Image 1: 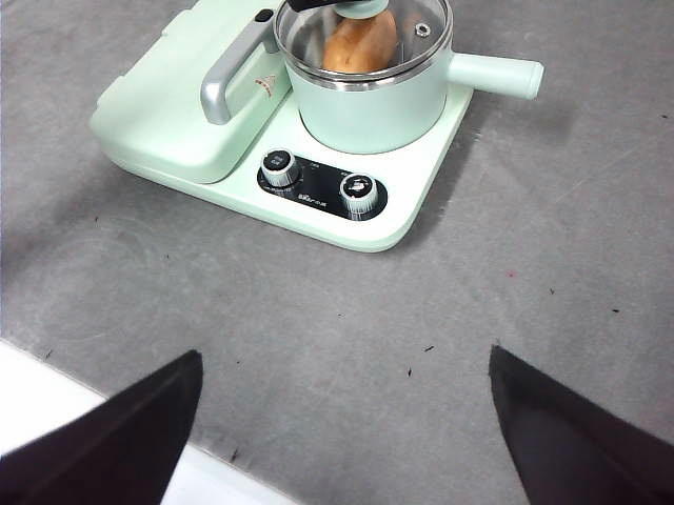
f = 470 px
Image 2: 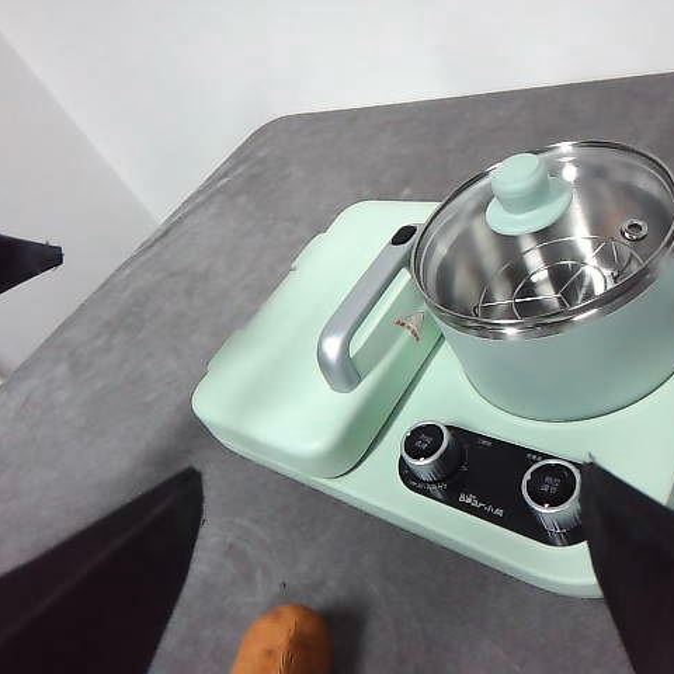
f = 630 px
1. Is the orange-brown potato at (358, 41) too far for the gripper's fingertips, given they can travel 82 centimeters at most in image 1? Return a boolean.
false
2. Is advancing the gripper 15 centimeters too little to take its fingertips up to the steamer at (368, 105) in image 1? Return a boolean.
true
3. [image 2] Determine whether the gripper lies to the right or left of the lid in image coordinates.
left
